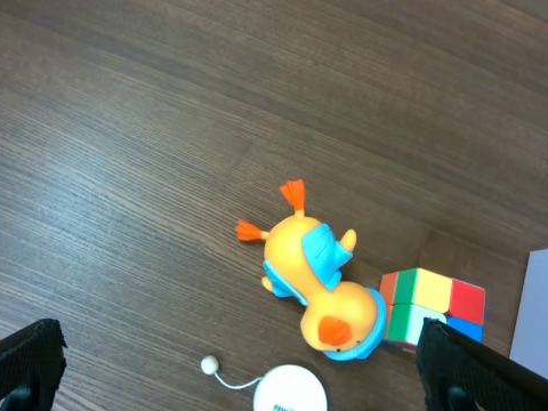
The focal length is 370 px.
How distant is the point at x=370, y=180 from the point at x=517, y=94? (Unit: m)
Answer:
Straight line: 0.193 metres.
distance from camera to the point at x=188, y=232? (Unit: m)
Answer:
It's about 0.277 metres away.
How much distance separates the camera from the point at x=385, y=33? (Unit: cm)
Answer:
Around 37.4 centimetres.
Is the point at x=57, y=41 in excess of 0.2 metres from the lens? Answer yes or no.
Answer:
yes
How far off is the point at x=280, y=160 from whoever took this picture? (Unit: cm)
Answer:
Estimated at 31.0 centimetres.
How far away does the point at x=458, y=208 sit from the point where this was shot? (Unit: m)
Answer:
The depth is 0.332 metres.
